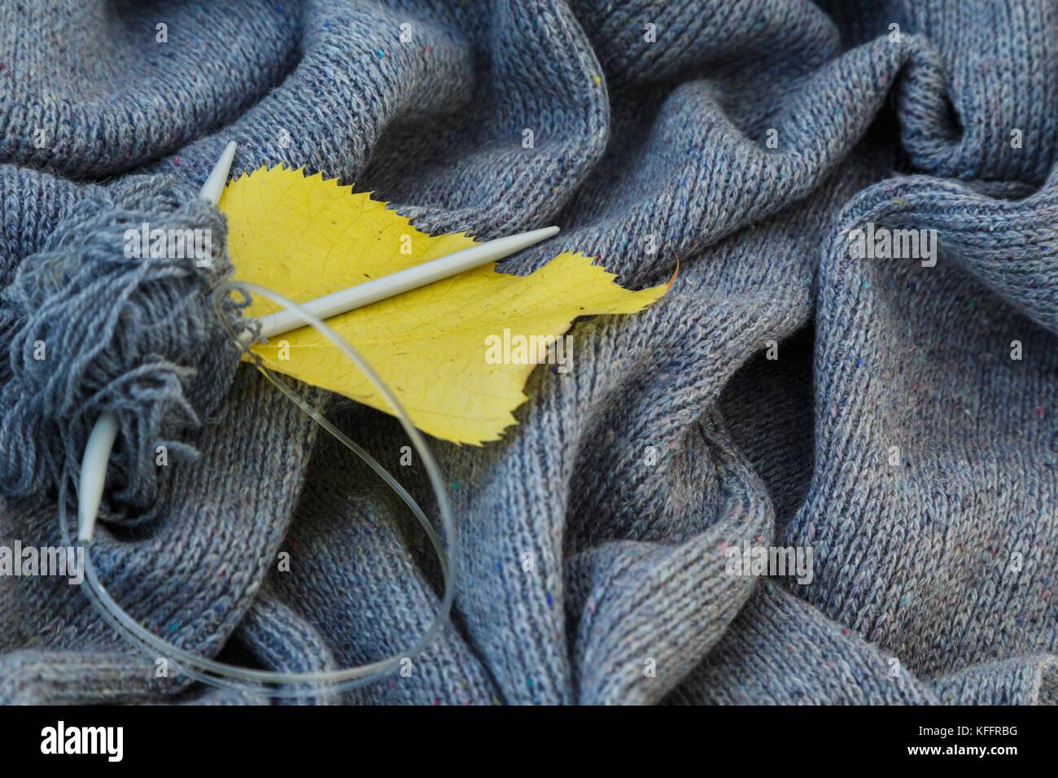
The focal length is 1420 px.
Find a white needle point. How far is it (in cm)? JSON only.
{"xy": [402, 281], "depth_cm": 25.4}
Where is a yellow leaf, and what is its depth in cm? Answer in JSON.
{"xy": [411, 323], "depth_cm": 25.4}
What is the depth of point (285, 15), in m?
0.302
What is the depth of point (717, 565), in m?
0.250
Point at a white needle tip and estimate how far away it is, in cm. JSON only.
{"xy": [218, 175], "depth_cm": 26.4}
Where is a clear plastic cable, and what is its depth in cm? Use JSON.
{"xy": [295, 679], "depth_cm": 24.0}
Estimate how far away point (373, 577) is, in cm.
25.7
